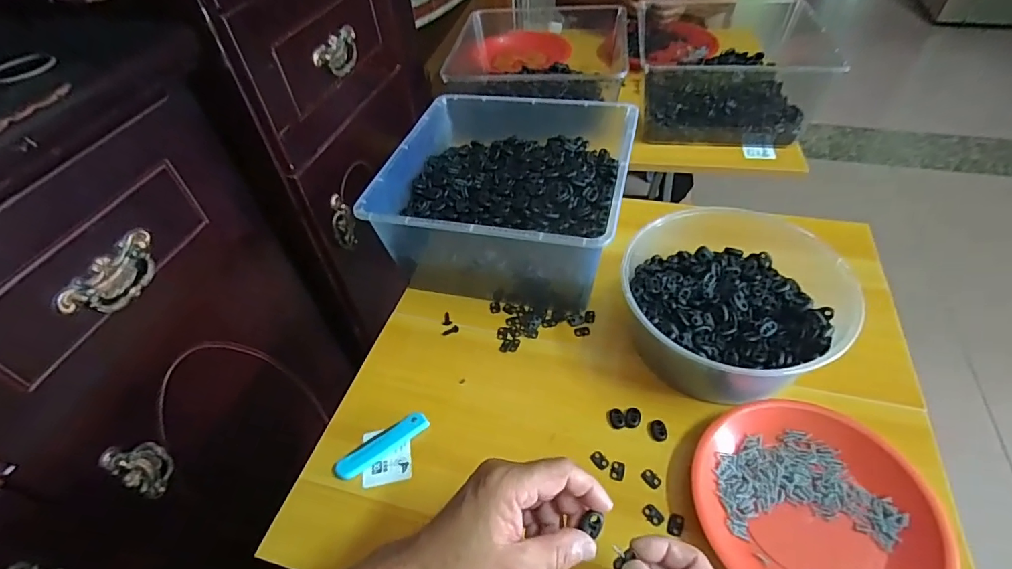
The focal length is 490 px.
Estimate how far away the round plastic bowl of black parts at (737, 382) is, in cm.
53.3
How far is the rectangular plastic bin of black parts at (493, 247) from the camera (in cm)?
67.1
